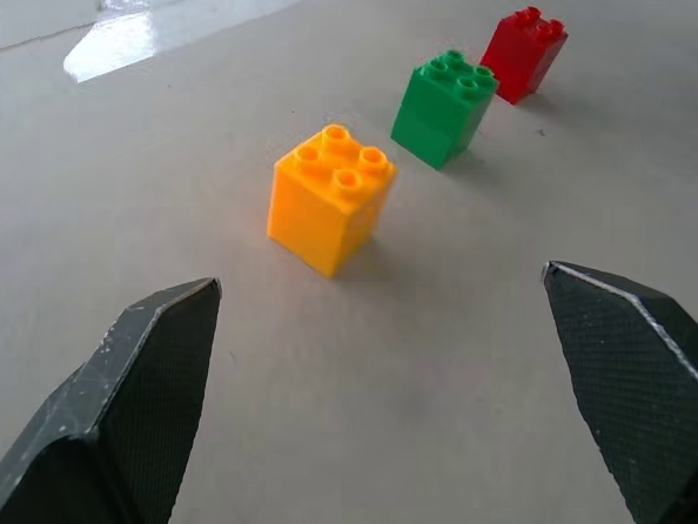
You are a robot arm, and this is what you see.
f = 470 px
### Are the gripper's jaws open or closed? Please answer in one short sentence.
The gripper's jaws are open.

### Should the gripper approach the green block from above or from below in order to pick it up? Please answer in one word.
Above

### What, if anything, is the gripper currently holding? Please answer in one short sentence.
The gripper is not holding anything.

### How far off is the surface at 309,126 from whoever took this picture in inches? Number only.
8.5

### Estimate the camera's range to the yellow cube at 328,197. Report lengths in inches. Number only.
5.8

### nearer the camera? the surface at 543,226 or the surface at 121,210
surface at 121,210

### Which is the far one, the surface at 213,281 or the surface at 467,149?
surface at 467,149

